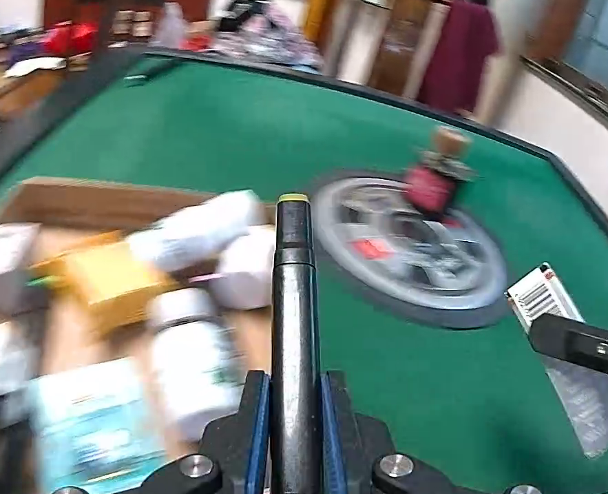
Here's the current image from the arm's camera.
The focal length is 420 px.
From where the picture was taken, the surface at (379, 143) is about 21.3 inches away.
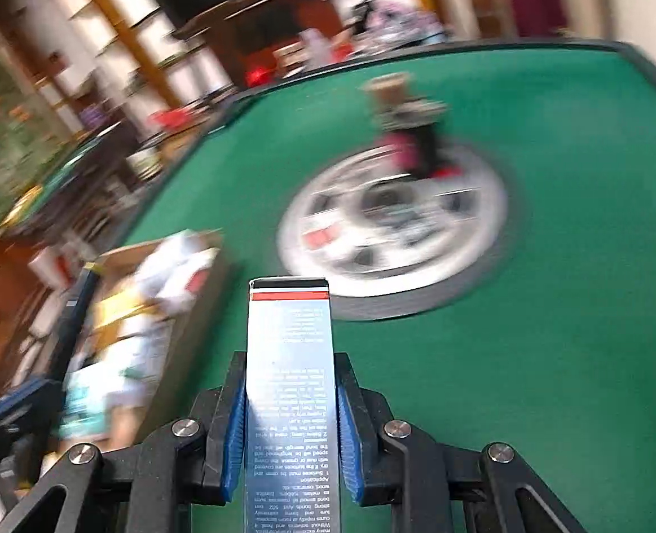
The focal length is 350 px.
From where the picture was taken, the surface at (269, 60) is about 81.7 inches away.
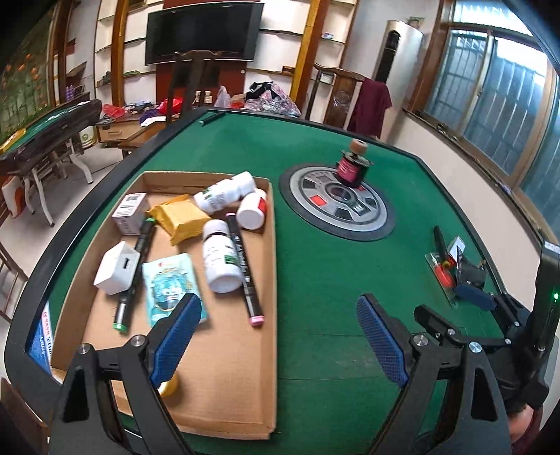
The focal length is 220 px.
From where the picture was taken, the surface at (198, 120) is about 21.2 inches away.
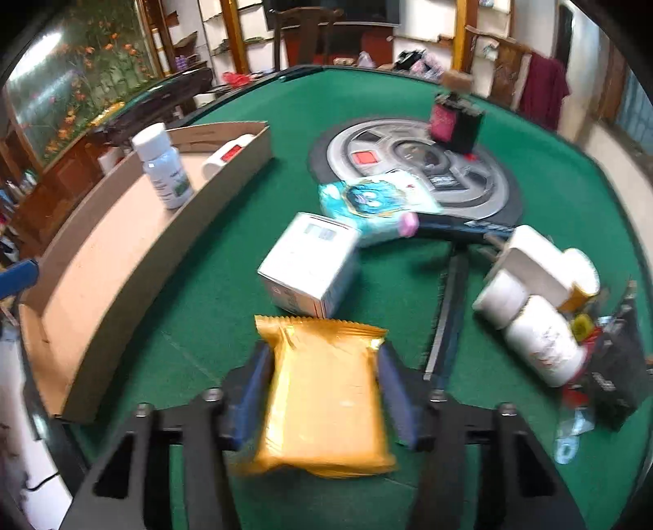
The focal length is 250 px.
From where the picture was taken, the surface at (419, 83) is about 15.4 inches away.
